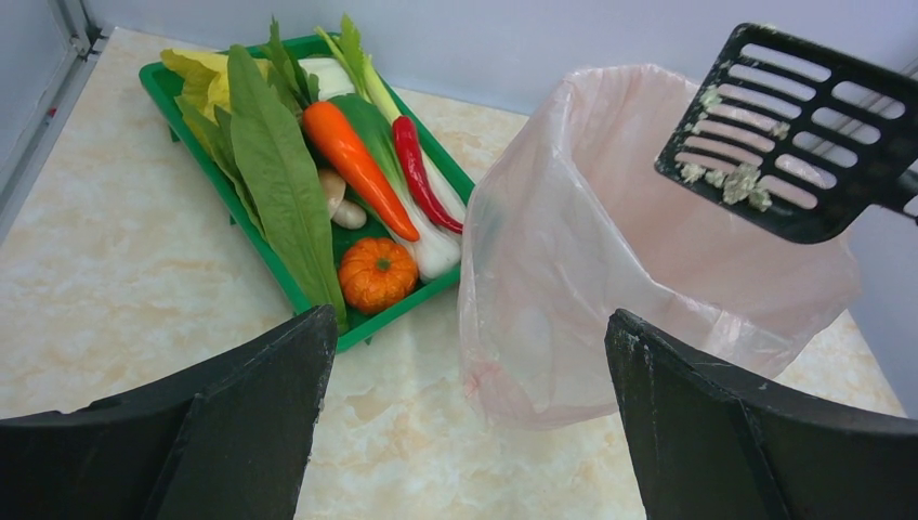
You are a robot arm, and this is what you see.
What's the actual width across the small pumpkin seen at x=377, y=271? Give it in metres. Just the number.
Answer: 0.077
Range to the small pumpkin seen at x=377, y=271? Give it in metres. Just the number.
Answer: 0.453
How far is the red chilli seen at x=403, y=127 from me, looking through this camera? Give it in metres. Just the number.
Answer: 0.509
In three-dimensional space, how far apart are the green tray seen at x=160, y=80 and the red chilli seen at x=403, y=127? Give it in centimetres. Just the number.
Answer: 25.9
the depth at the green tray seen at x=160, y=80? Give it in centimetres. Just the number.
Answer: 48.8
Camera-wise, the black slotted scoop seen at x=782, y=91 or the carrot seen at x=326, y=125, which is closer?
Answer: black slotted scoop
